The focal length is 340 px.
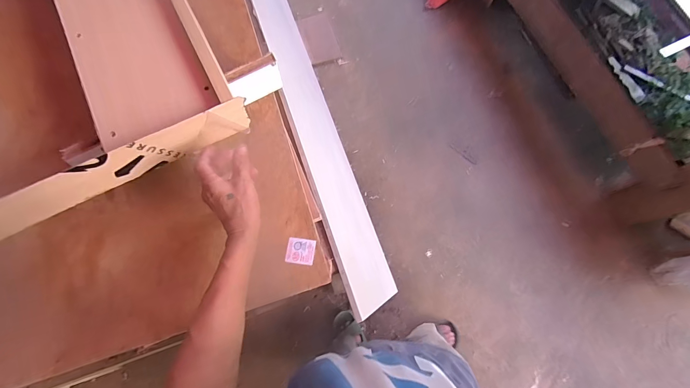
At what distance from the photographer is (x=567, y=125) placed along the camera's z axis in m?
1.497

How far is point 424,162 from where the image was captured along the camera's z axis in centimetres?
149.9

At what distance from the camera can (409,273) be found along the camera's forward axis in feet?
4.605

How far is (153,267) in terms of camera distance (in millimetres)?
552

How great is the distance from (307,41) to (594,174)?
1.451 meters

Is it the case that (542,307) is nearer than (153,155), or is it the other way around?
(153,155)

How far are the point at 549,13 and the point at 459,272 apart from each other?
1.171 m

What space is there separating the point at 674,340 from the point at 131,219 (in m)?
1.772

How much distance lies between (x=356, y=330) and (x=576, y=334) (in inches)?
33.13

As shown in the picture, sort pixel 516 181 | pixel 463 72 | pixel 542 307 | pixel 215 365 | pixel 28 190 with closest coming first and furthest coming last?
pixel 215 365 → pixel 28 190 → pixel 542 307 → pixel 516 181 → pixel 463 72

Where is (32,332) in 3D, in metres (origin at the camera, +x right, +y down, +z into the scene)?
(-0.475, 0.211, 0.518)

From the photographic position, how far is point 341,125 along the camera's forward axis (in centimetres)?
159.5

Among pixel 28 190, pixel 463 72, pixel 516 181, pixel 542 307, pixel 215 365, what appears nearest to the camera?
pixel 215 365

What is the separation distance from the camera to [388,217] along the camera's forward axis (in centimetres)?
145.7

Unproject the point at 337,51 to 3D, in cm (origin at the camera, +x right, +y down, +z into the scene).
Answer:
(-3.7, -70.7, 168.5)

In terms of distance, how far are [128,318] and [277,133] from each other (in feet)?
1.253

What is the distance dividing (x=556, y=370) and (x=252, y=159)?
4.504ft

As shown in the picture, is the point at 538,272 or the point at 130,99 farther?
the point at 538,272

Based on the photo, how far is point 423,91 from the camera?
164.0cm

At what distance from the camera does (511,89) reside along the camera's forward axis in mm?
1669

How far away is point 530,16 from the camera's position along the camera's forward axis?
1.554 metres

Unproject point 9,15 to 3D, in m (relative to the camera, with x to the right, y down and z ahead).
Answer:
(-0.678, -0.360, 0.687)

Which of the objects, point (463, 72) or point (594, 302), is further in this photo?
point (463, 72)
